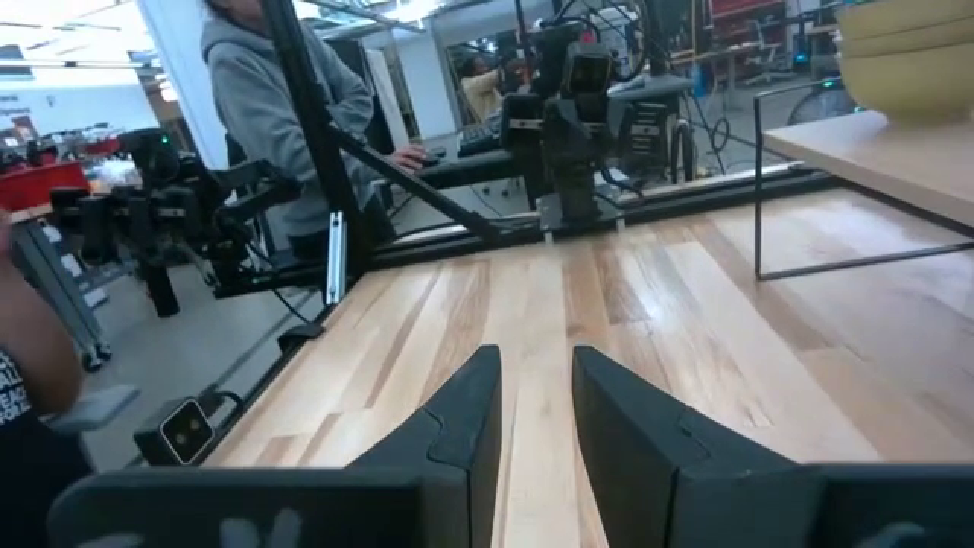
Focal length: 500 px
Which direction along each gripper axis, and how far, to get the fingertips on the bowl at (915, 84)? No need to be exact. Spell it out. Twenty-seven centimetres right, six centimetres up, twenty-six centimetres forward.
